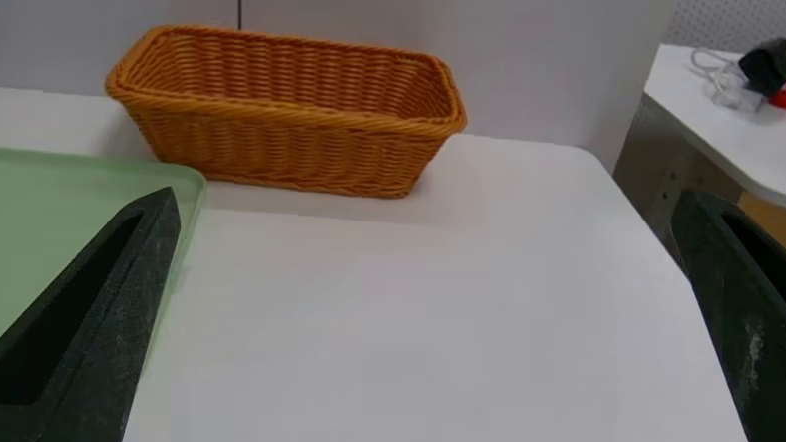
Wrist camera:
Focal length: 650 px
longest side of the orange basket at x=291, y=132 (inches): 10.8
the orange basket at x=291, y=132 depth from viewpoint (inches): 20.6
